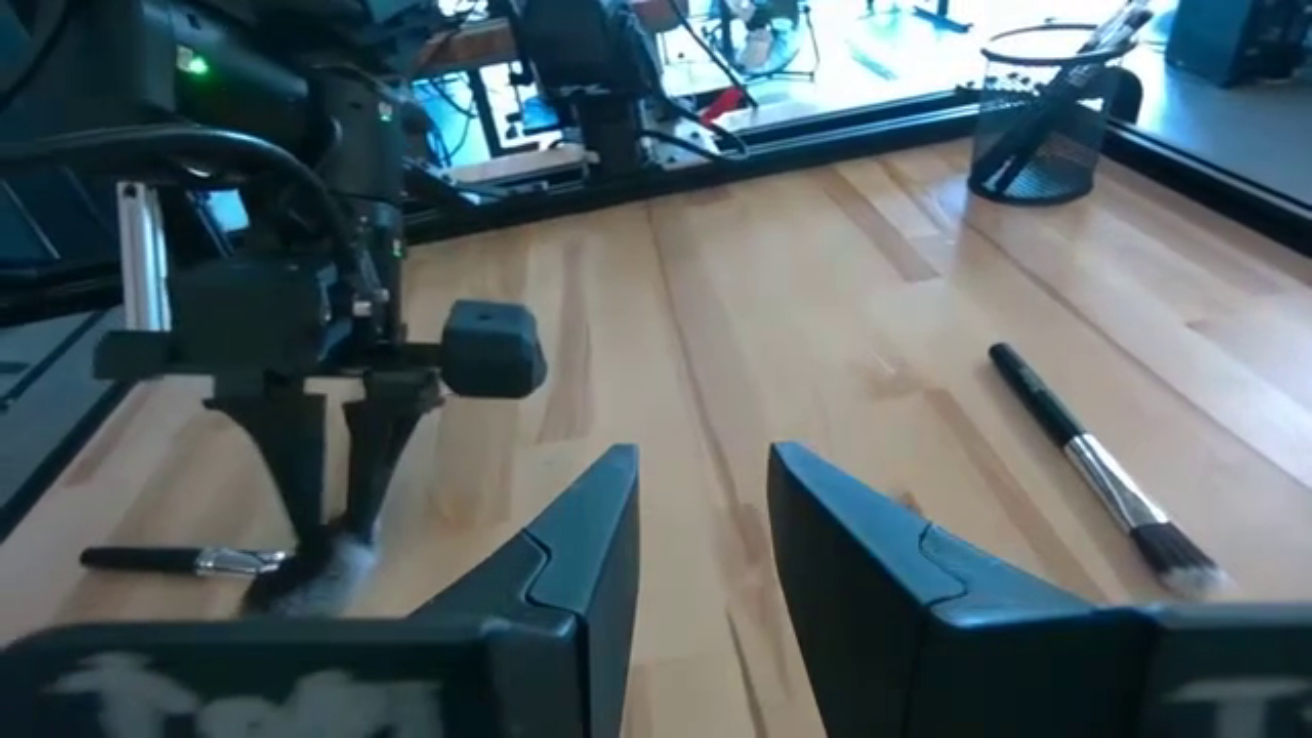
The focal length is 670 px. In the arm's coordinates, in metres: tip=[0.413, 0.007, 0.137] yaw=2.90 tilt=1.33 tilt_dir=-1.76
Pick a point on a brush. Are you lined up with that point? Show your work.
Brush: pixel (1185, 570)
Where the gripper would land if lowered vertically: below the image
Gap right in the image ≈ 0.150 m
Gap up in the image ≈ 0.069 m
Image right, in the arm's axes = (cos(yaw), sin(yaw)) = (cos(2.90), sin(2.90)) = (-0.971, 0.239)
Image up, in the arm's axes = (-sin(yaw), cos(yaw)) = (-0.239, -0.971)
Move = gap right × image right + gap up × image up = 0.150 × (-0.971, 0.239) + 0.069 × (-0.239, -0.971) = (-0.162, -0.031) m
New position = tip + move = (0.413, 0.007) + (-0.162, -0.031) = (0.251, -0.024) m
Length of the move = √((-0.162)² + (-0.031)²) = 0.165 m
Lined up (within 0.02 m)? 0.165 ≥ 0.02, so no
